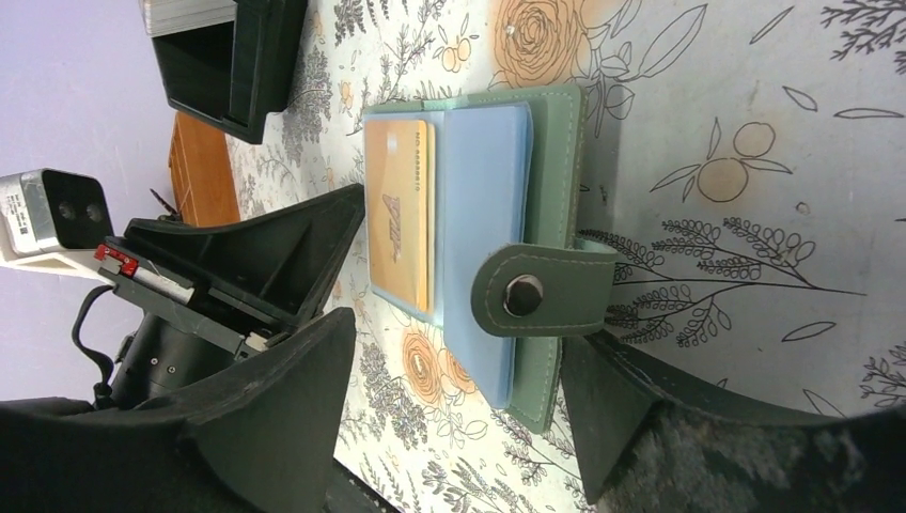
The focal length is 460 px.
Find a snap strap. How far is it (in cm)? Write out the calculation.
Position in the image: (534, 294)
Endpoints: (544, 247), (544, 336)
Apparent size = 336 - 247 = 89 px
True size ≈ 2.0 cm
Depth = focal length × true size / apparent size = 460 × 2.0 / 89 = 10.3 cm
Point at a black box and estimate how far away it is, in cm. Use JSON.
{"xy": [256, 64], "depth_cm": 29.2}
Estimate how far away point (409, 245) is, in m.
0.21
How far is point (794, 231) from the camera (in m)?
0.10
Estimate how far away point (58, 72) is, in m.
0.68
